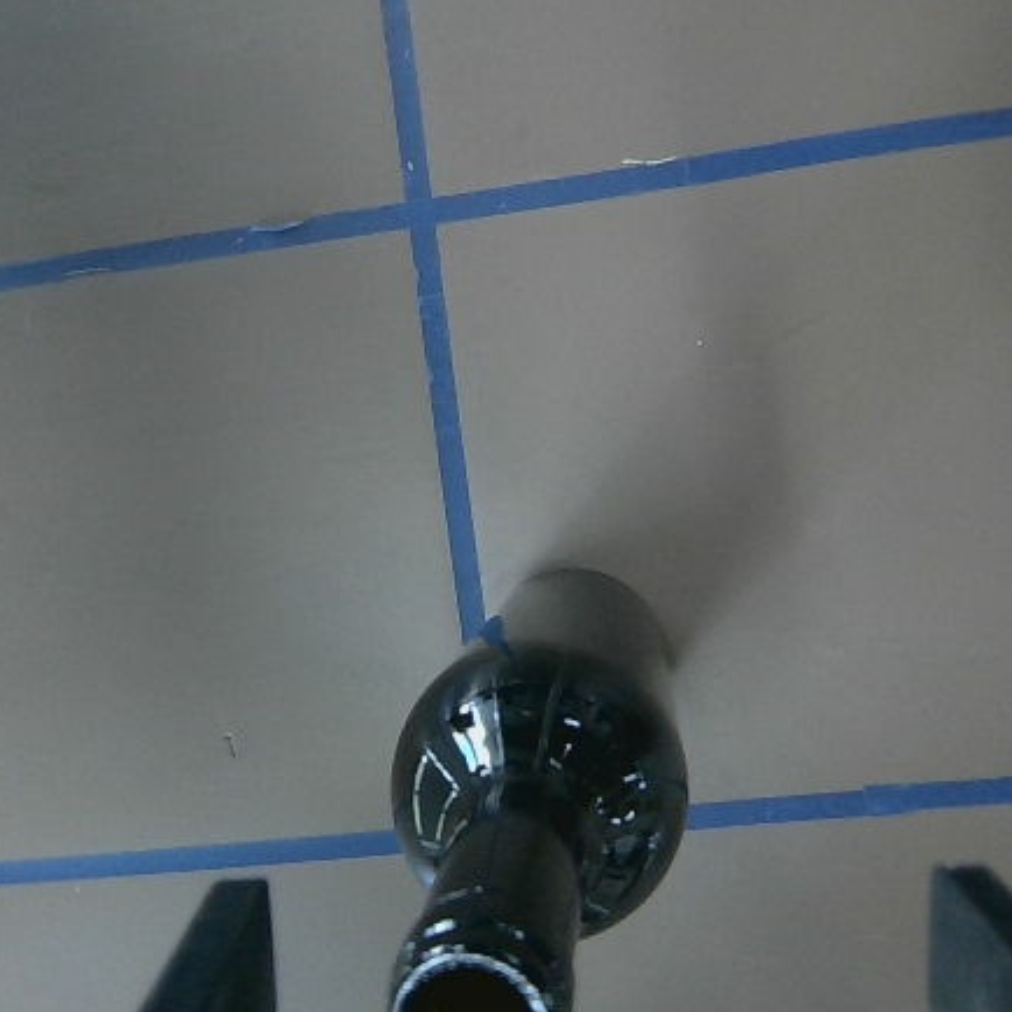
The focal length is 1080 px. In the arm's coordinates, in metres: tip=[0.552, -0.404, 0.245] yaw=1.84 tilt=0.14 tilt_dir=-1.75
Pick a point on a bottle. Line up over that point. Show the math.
Bottle: at (544, 754)
Going straight down, the gripper lands at: (616, 747)
Error right in the picture ≈ -0.014 m
Error up in the picture ≈ 0.001 m
Picture right, in the arm's axes = (cos(yaw), sin(yaw)) = (cos(1.84), sin(1.84)) = (-0.266, 0.964)
Picture up, in the arm's axes = (-sin(yaw), cos(yaw)) = (-0.964, -0.266)
Move = error right · picture right + error up · picture up = -0.014 · (-0.266, 0.964) + 0.001 · (-0.964, -0.266) = (0.003, -0.014) m
Target = tip + move = (0.552, -0.404) + (0.003, -0.014) = (0.555, -0.418) m
Length of the move = √(0.003² + (-0.014)²) = 0.014 m
Lined up before moving (within 0.02 m)? 0.014 < 0.02, so yes
